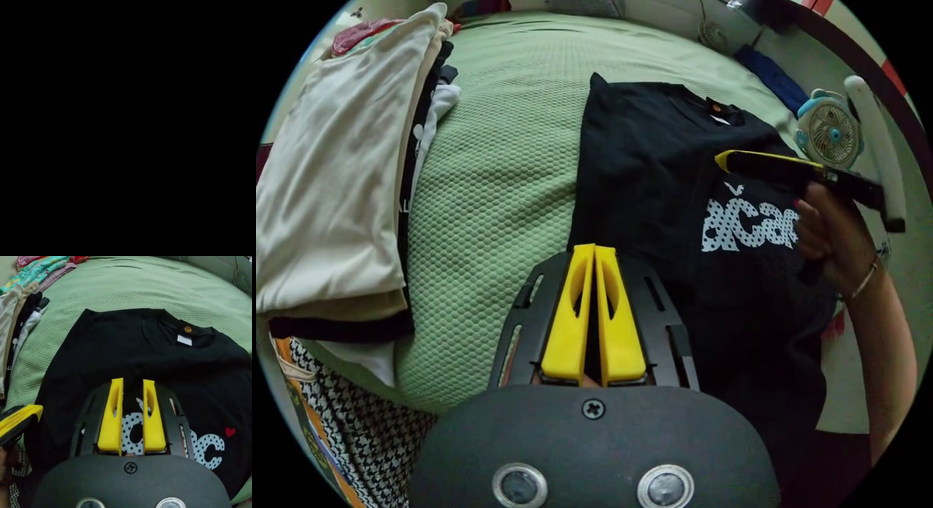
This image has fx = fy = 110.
The segment joining the black t-shirt located at (141, 350) and the lettering located at (201, 450) has a length of 22.5 cm.
The straight-line distance between the spot at pixel (173, 309) and the spot at pixel (88, 296) is 27.9 cm.
Between the lettering located at (201, 450) and the spot at pixel (88, 296), the more distant from the lens is the spot at pixel (88, 296).
Looking through the camera, the black t-shirt located at (141, 350) is about 20.9 cm away.
The distance of the spot at pixel (87, 379) from the spot at pixel (120, 375) is about 6.4 cm.
